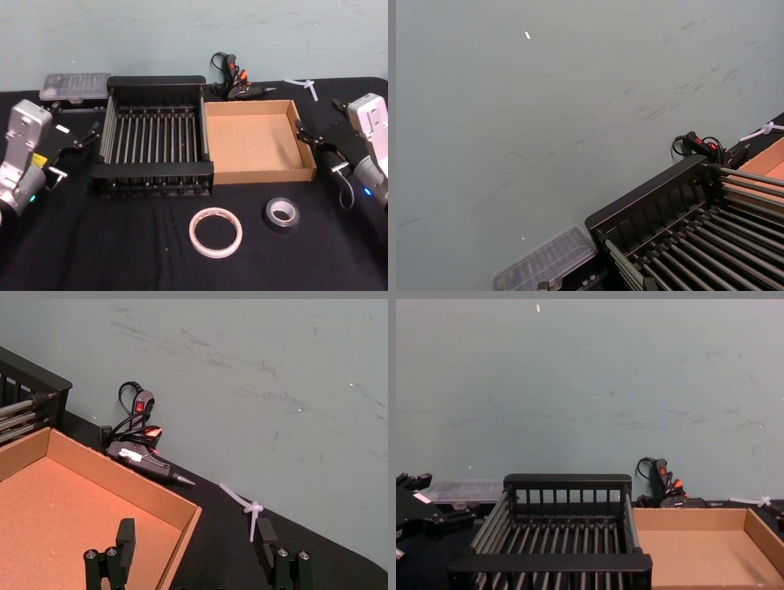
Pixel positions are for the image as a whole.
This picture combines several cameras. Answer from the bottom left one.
distance from pixel [96, 482] to the brown box at [9, 532]:
10.9 cm.
range delta pixel [214, 410] minus the brown box at [9, 532]:
14.4 cm.
distant one of pixel [57, 519], pixel [199, 347]:
Pixel [199, 347].
camera depth of the glue gun at [143, 452]:
39.1 cm.
pixel [214, 410] / the glue gun at [143, 452] distance:
11.1 cm.
